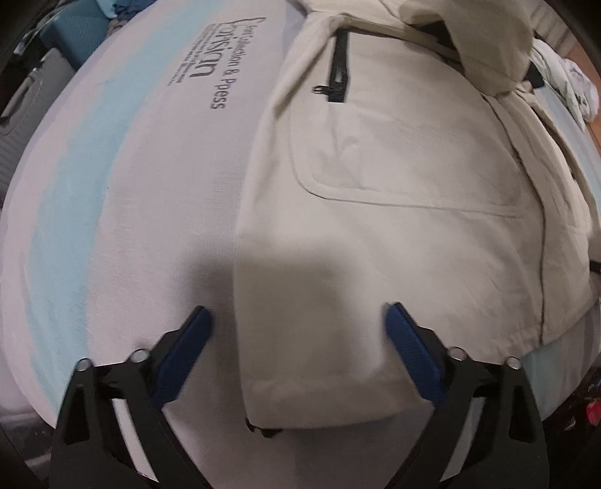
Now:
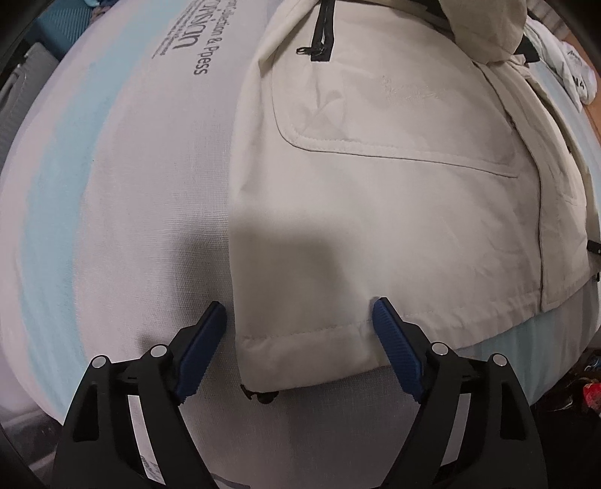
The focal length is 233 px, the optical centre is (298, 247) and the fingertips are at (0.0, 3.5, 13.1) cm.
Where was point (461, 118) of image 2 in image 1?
[470, 160]
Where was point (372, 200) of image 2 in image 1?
[382, 250]
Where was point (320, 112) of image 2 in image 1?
[337, 159]
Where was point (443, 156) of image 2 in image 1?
[452, 202]
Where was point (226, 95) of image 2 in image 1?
[243, 134]
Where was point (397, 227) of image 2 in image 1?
[405, 276]
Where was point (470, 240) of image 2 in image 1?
[475, 284]
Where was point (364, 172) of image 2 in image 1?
[378, 222]
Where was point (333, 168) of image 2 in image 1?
[348, 217]
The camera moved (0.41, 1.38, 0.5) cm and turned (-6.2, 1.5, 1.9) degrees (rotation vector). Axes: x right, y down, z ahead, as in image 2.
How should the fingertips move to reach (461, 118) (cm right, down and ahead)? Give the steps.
Match in image 1: (470, 160)
Lens distortion: too large to triangulate
Estimated depth ≈ 15.1 cm
Right of the camera ≈ 15.3 cm
Down from the camera ≈ -12.1 cm
Offset = (right, down, depth) - fingertips = (15.3, -12.1, 15.1) - (0.0, 3.5, 13.1) = (15.3, -15.6, 2.0) cm
Between the fingers? no
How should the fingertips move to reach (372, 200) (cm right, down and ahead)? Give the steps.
Match in image 1: (382, 250)
Lens distortion: too large to triangulate
Estimated depth ≈ 13.9 cm
Right of the camera ≈ 4.7 cm
Down from the camera ≈ -3.0 cm
Offset = (right, down, depth) - fingertips = (4.7, -3.0, 13.9) - (0.0, 3.5, 13.1) = (4.7, -6.5, 0.8) cm
Between the fingers? no
